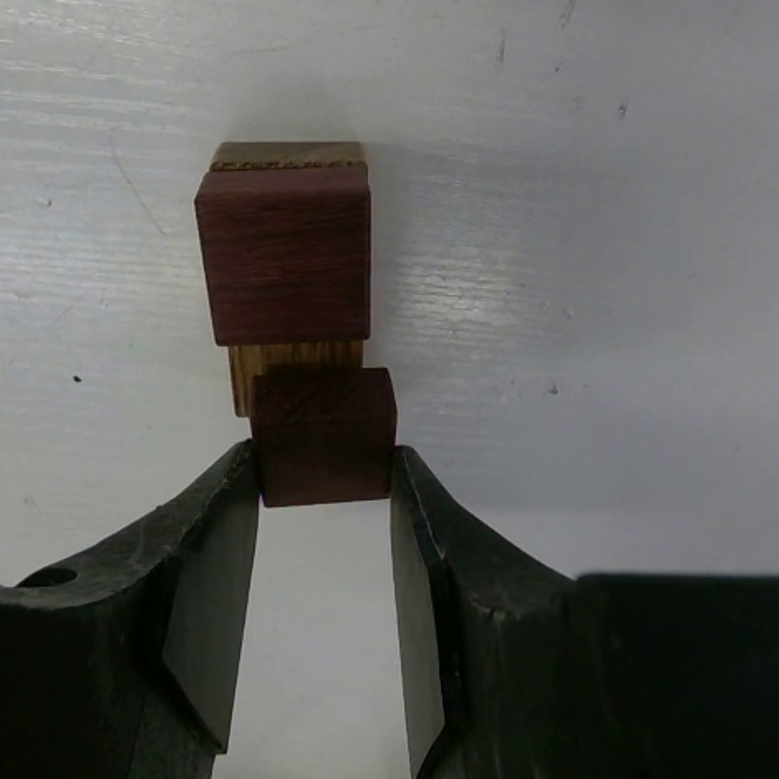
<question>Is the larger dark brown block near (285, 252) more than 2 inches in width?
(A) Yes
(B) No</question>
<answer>B</answer>
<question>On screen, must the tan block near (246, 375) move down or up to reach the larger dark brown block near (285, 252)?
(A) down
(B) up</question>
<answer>B</answer>
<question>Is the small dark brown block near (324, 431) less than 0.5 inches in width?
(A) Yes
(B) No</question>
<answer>B</answer>
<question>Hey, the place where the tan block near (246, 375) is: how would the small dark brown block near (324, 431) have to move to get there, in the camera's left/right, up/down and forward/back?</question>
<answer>left: 0.7 inches, up: 0.5 inches, forward: 0.5 inches</answer>
